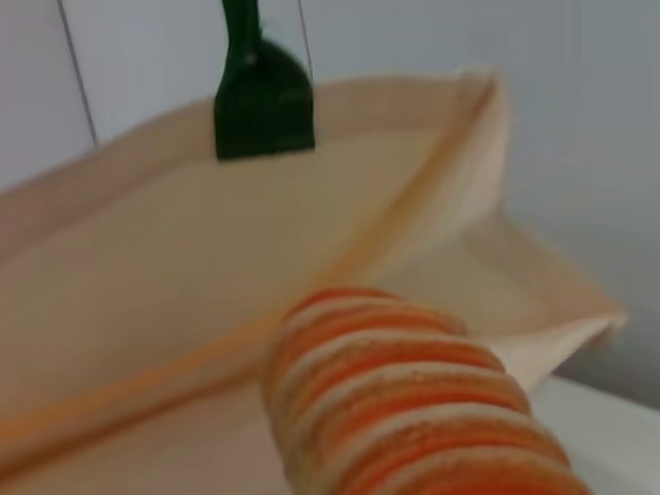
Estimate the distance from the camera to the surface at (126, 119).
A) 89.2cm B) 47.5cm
A) 89.2cm
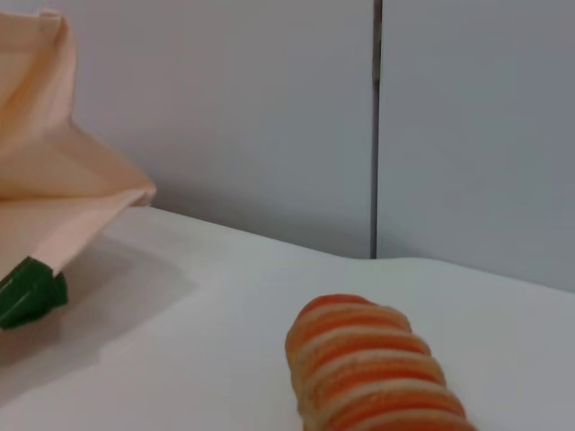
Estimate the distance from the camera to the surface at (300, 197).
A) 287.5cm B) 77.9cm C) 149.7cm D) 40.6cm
D) 40.6cm
